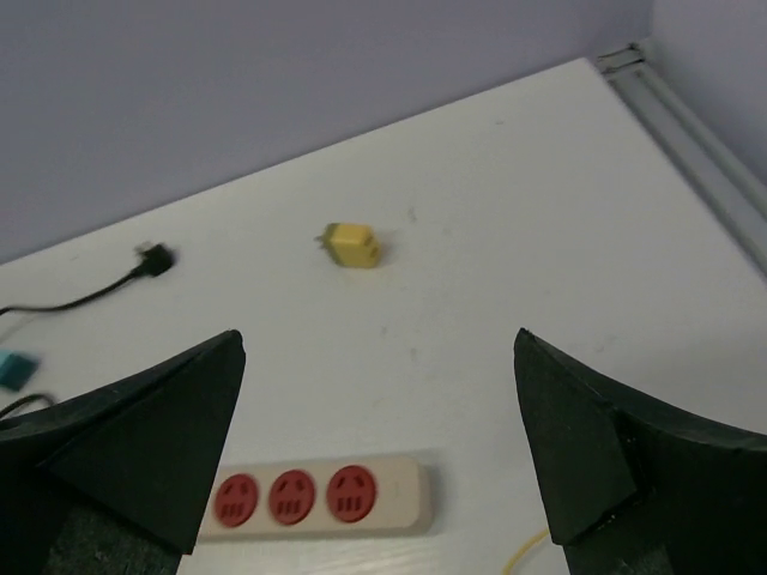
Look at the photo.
Q: Taking the power strip as the starting point, is the yellow plug up or down in the frame?
A: up
Q: Is the gripper's fingertip position past the yellow plug after moving 20 inches forward?
A: Yes.
Q: is the claw on the left of the yellow plug?
A: No.
